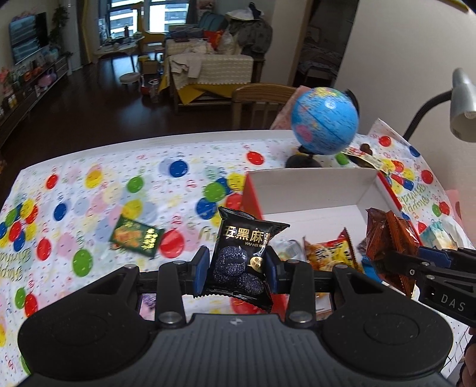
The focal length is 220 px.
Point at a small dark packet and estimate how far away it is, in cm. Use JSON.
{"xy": [235, 274], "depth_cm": 13.2}
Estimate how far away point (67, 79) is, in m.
2.666
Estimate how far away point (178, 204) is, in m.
0.406
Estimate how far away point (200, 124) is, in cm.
187.0
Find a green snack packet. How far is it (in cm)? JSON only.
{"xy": [141, 238], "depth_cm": 33.1}
